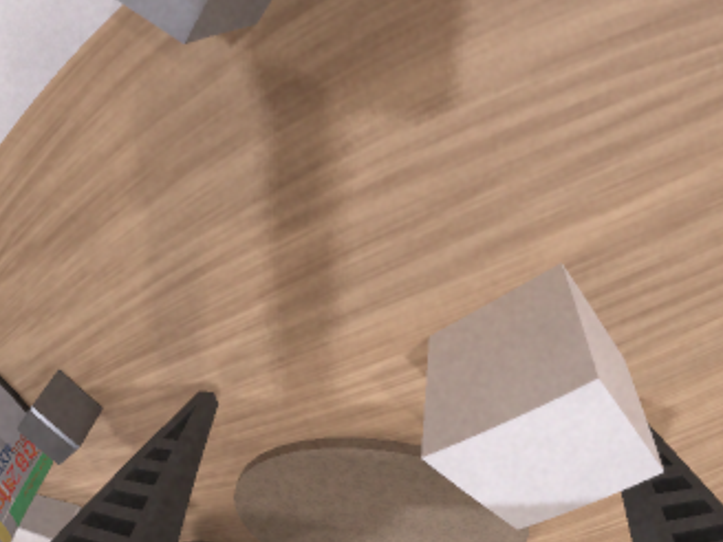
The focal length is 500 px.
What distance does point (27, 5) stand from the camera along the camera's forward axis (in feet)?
0.276

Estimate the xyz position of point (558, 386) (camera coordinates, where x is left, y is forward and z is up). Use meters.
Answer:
(-0.031, 0.072, -0.018)

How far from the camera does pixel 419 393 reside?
0.400 feet

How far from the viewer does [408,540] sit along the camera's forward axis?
15.9cm

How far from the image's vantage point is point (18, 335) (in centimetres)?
14.1

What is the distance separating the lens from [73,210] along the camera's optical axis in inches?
4.32

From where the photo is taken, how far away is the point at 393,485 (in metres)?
0.140

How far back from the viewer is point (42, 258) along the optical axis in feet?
0.395

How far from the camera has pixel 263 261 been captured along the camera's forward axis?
0.108 m
